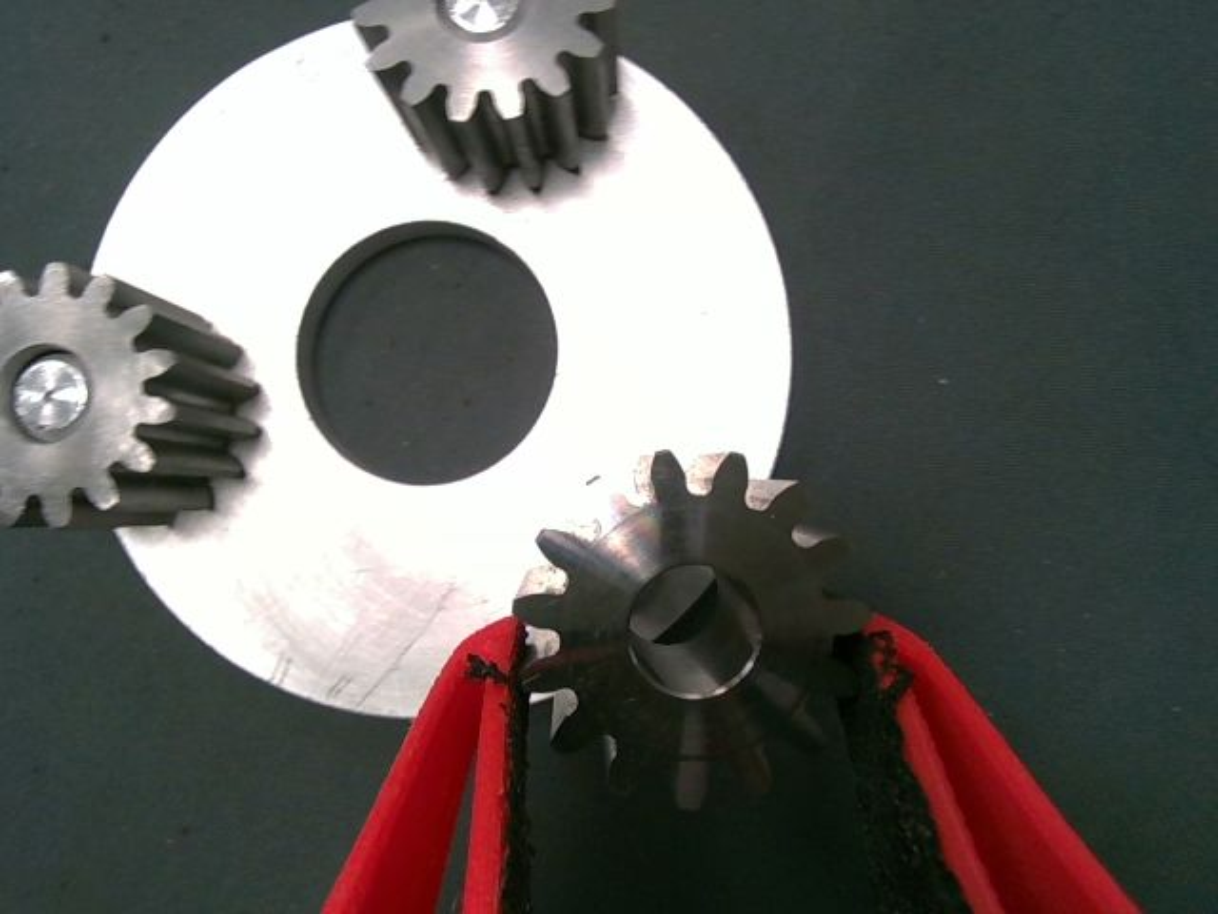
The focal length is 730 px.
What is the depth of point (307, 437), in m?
0.142
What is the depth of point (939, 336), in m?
0.148
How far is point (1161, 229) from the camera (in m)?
0.149
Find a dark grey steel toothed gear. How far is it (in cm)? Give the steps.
Position in the image: (746, 627)
Opposite edges: (554, 731), (828, 535)
Span in pixels = sqrt((828 - 554)^2 + (731 - 535)^2) = 337 px
Real span ≈ 3.9 cm
Distance = focal length * real span / span in pixels = 730 * 3.9 / 337 = 8.4 cm
